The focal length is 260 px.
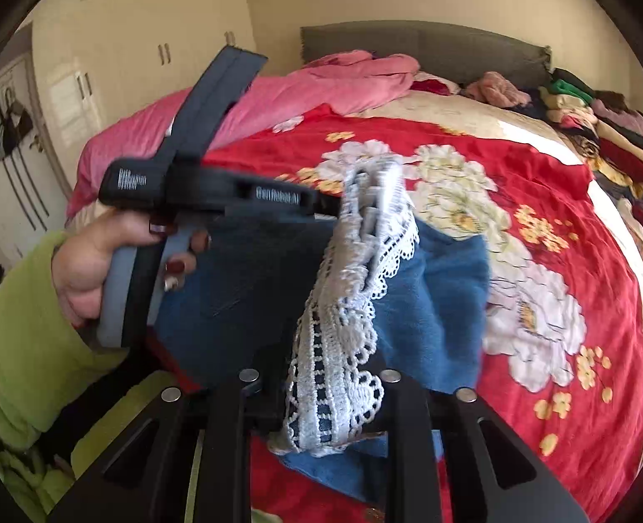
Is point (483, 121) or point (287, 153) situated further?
point (483, 121)

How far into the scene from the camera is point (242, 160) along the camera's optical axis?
1.444ft

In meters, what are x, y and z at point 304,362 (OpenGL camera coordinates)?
(-0.006, -0.036, -0.086)

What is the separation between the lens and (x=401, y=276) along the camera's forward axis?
0.180 metres

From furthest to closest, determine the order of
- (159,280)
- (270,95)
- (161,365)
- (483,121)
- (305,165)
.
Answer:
1. (483,121)
2. (270,95)
3. (305,165)
4. (161,365)
5. (159,280)

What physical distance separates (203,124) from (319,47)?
2.436 meters

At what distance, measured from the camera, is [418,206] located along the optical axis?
0.287 m

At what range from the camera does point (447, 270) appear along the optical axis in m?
0.186

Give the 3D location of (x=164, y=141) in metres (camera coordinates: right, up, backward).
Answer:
(-0.081, 0.062, -0.102)

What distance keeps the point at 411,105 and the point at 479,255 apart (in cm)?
96.8

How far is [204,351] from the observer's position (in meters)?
0.170

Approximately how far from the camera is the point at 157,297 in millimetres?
142

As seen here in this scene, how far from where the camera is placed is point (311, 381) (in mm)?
80

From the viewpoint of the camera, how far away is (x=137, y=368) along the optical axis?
0.184 meters

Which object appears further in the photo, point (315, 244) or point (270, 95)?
point (270, 95)

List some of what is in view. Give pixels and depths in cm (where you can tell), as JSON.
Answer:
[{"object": "pink blanket", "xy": [319, 90], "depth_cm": 66.7}, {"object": "grey headboard", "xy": [423, 44]}, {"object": "white lace hem", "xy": [340, 352]}, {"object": "red flowered bedspread", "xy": [569, 223]}]

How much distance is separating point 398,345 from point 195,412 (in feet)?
0.414

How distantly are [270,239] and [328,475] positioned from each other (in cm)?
20.2
